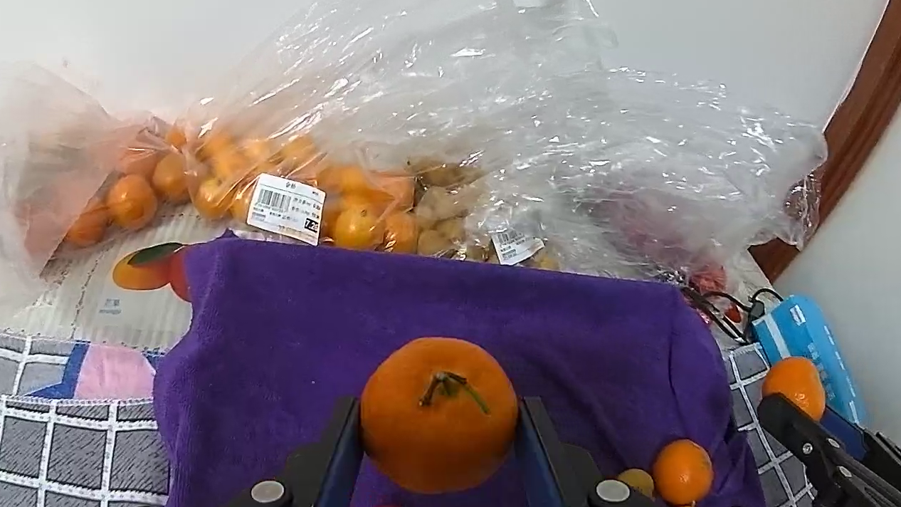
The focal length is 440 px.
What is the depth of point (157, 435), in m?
0.18
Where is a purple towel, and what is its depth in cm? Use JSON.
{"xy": [418, 302], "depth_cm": 26.7}
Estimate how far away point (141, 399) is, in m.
0.19
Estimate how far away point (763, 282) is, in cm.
45.6
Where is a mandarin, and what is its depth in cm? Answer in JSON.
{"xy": [439, 414], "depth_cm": 10.0}
